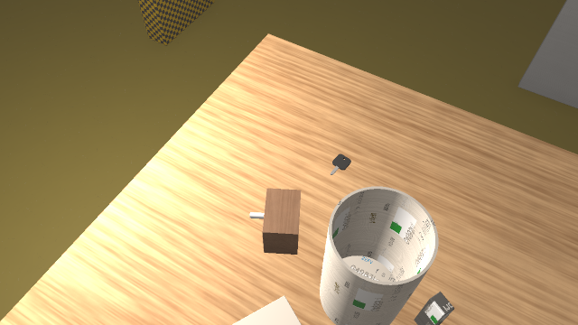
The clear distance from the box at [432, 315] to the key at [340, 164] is 9.8 inches.
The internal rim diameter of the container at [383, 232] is 4.3 inches.
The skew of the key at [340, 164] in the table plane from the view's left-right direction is 52°.
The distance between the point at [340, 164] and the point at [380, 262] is 7.0 inches.
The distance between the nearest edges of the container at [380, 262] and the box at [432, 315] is 0.8 inches.
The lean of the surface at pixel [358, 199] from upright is 0°.
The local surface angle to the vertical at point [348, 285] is 0°.
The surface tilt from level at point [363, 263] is 0°.
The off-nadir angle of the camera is 35°.
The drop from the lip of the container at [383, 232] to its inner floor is 6.9 inches.
